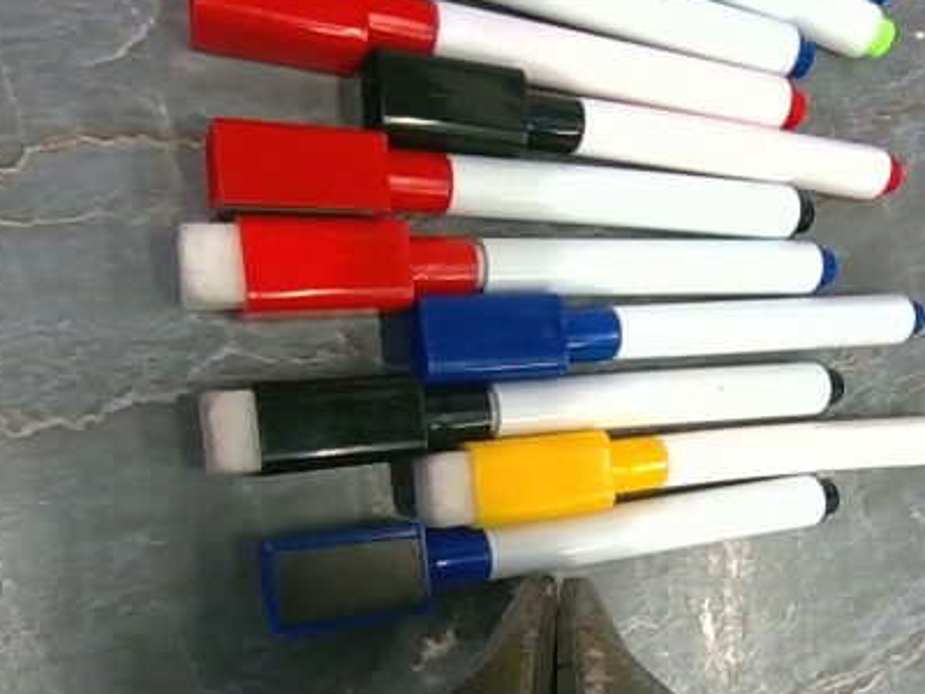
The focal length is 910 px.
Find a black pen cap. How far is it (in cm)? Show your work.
Pixel: (322, 422)
Endpoints: (204, 435), (492, 406)
Span in pixels = √((492 − 204)² + (435 − 406)²) = 289 px
Physical span ≈ 4.1 cm
Distance = focal length × physical span / span in pixels = 910 × 4.1 / 289 = 12.9 cm
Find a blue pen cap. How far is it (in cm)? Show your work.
Pixel: (472, 336)
Endpoints: (408, 338), (567, 338)
Span in pixels = 567 − 408 = 159 px
Physical span ≈ 2.4 cm
Distance = focal length × physical span / span in pixels = 910 × 2.4 / 159 = 13.7 cm
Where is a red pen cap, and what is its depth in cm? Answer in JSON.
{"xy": [276, 1], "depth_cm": 12.0}
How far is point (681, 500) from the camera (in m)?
0.16
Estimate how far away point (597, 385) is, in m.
0.15
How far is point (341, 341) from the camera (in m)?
0.14
